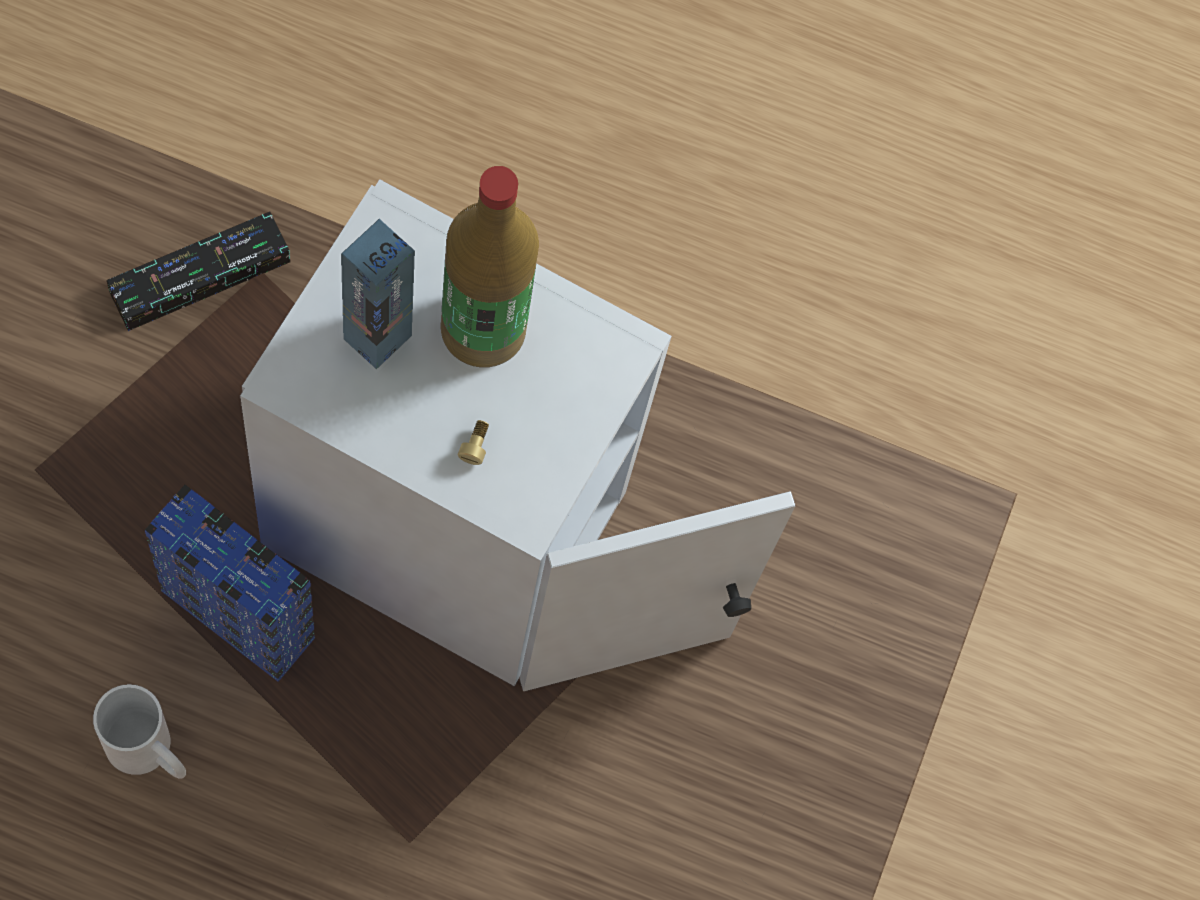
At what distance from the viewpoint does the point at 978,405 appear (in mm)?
3659

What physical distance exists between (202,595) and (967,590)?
2.619ft

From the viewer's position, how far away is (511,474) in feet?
7.40

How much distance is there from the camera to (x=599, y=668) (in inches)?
104.24

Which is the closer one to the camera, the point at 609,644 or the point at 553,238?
the point at 609,644

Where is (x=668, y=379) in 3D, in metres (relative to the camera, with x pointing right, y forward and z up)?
(0.073, 2.778, 0.075)

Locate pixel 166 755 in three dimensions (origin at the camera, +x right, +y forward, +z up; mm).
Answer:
(-419, 2508, -295)

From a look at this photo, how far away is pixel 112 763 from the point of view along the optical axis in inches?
101.72

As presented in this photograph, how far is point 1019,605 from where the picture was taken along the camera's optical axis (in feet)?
11.70

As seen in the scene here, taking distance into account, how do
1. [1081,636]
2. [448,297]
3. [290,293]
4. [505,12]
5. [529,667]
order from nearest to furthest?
[448,297] < [529,667] < [290,293] < [1081,636] < [505,12]

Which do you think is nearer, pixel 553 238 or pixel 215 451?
pixel 215 451

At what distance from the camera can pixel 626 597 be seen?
240.2cm

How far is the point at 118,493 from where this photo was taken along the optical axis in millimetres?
2684

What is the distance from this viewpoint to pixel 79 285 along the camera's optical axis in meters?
2.76

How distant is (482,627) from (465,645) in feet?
0.32

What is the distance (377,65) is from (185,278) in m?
1.10

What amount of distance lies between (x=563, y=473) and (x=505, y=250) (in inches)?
10.05

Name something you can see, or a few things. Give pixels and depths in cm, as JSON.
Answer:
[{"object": "bolt", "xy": [474, 445], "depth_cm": 223.7}]
